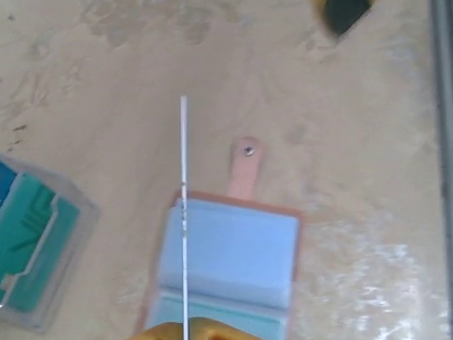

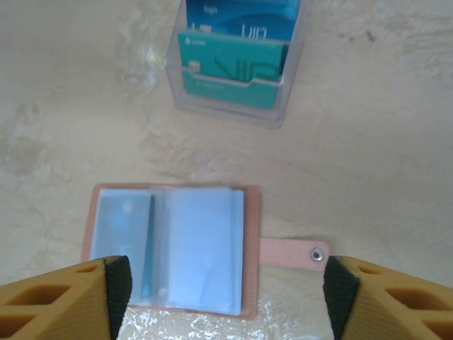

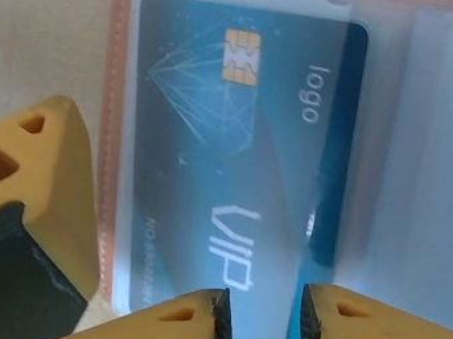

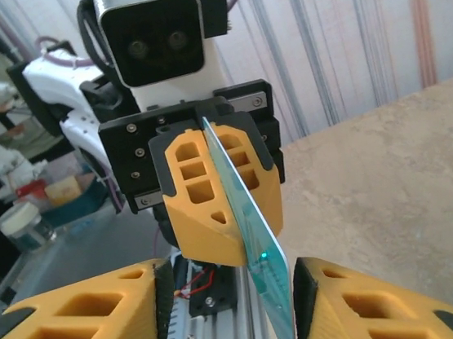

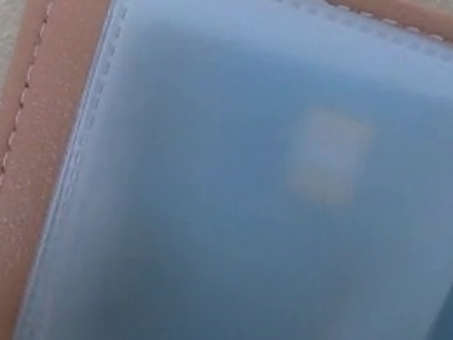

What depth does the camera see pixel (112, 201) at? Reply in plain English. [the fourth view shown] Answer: Somewhere near 78.8 cm.
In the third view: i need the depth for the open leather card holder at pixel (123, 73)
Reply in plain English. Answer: Approximately 14.0 cm.
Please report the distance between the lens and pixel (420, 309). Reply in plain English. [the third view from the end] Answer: 10.1 cm or so.
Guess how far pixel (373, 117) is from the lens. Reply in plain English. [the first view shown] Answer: Its depth is about 42.0 cm.
